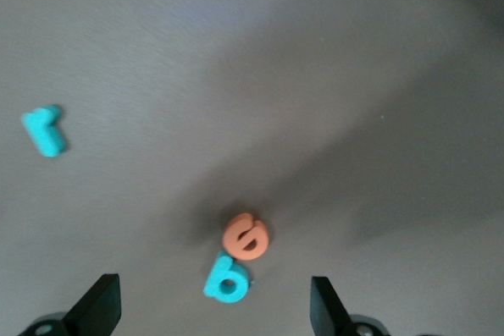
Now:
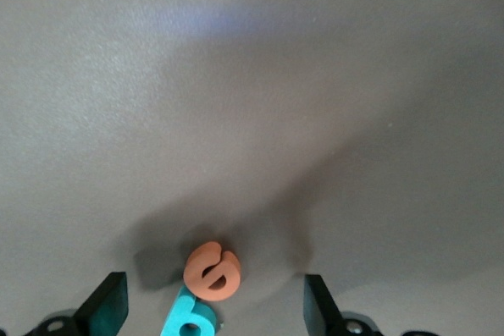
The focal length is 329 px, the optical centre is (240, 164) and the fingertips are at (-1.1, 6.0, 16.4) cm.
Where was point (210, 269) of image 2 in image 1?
[243, 234]
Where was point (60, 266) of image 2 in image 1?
[123, 235]
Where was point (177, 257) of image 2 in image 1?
[217, 225]
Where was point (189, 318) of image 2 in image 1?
[227, 275]
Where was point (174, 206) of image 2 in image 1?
[214, 183]
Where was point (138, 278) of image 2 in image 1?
[185, 241]
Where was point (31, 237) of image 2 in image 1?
[102, 213]
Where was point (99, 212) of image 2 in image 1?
[155, 191]
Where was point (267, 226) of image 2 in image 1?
[289, 198]
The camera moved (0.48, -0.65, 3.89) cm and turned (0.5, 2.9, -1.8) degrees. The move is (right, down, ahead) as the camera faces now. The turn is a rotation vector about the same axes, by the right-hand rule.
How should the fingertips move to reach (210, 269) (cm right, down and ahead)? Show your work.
Match in image 1: (243, 234)
Lens distortion: small
Corrected for the turn = (243, 234) rotated by (-0.5, -2.9, 1.8) degrees = (224, 237)
Parallax in y = 237 − 269 = -32 px
Pixels from centre = 237 − 164 = 73 px
Depth = (focal length × move down − pixels from centre × move ahead) ÷ parallax = (329 × (-0.65) − 73 × 3.89) ÷ (-32) = (-213.85 − 283.97) ÷ (-32) = -497.82 ÷ (-32) = 15.6 cm
Right of the camera = (x − centre x) × depth ÷ focal length = (210 − 240) × 15.6 ÷ 329 = -1.4 cm
Down from the camera = (y − centre y) × depth ÷ focal length = (269 − 164) × 15.6 ÷ 329 = 5.0 cm
Offset = (right, down, depth) − fingertips = (-1.4, 5.0, 15.6) − (-1.1, 6.0, 16.4) = (-0.3, -1.0, -0.8) cm
Is that point where the fingertips would close? maybe
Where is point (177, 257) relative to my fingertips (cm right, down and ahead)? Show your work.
Match in image 1: (217, 225)
Lens distortion: small
Corrected for the turn = (217, 225) rotated by (-0.5, -2.9, 1.8) degrees = (198, 227)
Parallax in y = 227 − 257 = -30 px
Pixels from centre = 227 − 164 = 63 px
Depth = (focal length × move down − pixels from centre × move ahead) ÷ parallax = (329 × (-0.65) − 63 × 3.89) ÷ (-30) = (-213.85 − 245.07) ÷ (-30) = -458.92 ÷ (-30) = 15.3 cm
Right of the camera = (x − centre x) × depth ÷ focal length = (177 − 240) × 15.3 ÷ 329 = -2.9 cm
Down from the camera = (y − centre y) × depth ÷ focal length = (257 − 164) × 15.3 ÷ 329 = 4.3 cm
Offset = (right, down, depth) − fingertips = (-2.9, 4.3, 15.3) − (-1.1, 6.0, 16.4) = (-1.8, -1.7, -1.1) cm
Is that point where the fingertips would close? maybe
